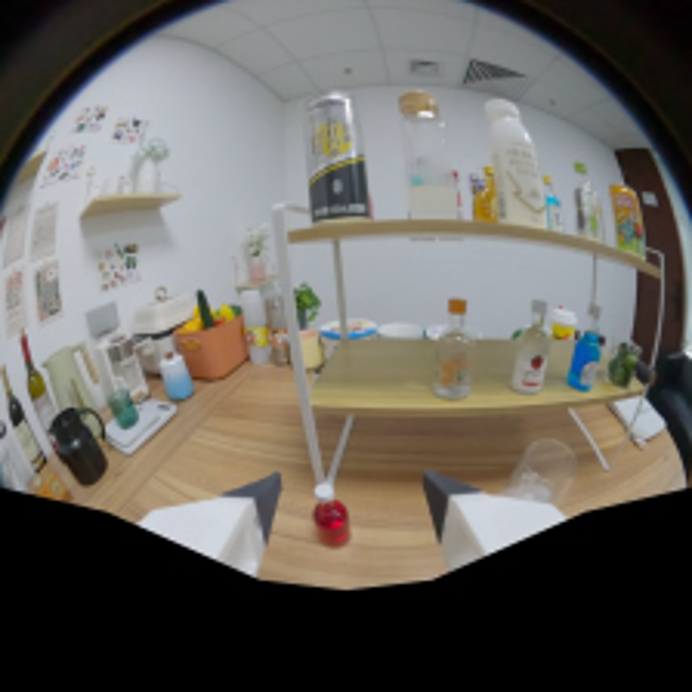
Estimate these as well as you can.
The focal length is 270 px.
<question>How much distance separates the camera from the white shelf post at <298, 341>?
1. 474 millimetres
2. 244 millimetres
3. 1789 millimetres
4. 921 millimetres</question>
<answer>2.</answer>
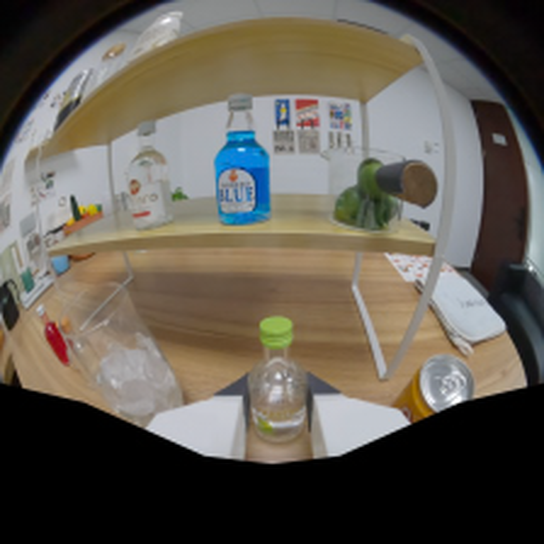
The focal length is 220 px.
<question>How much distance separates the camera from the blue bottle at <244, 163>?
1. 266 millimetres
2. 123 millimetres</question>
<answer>2.</answer>
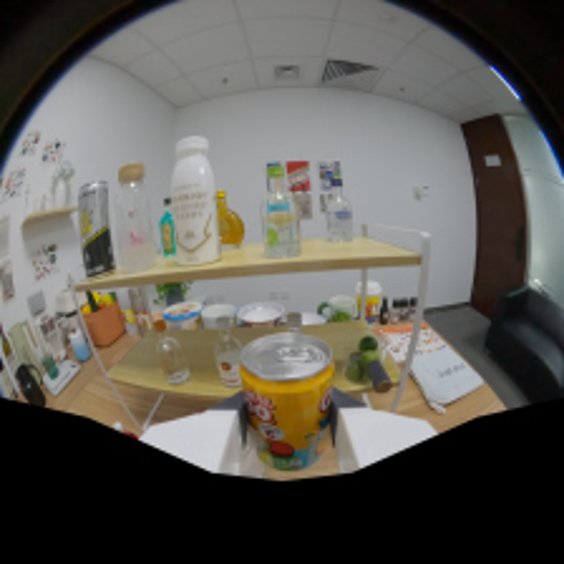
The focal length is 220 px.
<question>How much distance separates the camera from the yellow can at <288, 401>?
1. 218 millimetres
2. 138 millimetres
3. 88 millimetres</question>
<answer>3.</answer>
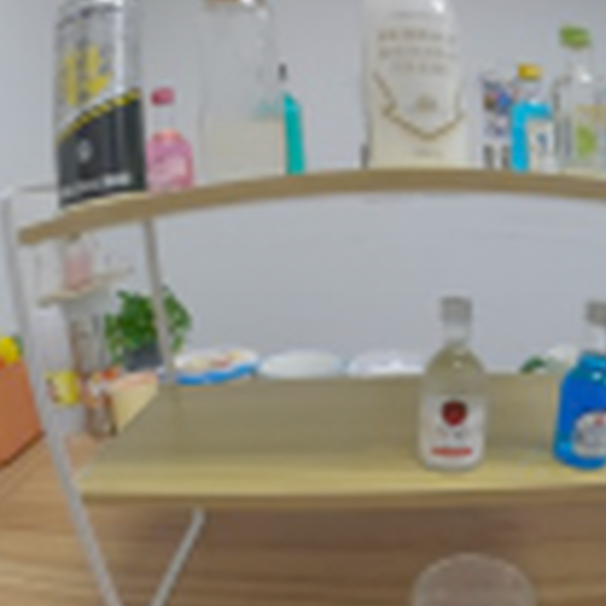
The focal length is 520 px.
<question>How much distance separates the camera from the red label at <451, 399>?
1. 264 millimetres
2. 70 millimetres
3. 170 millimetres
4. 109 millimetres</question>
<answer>1.</answer>
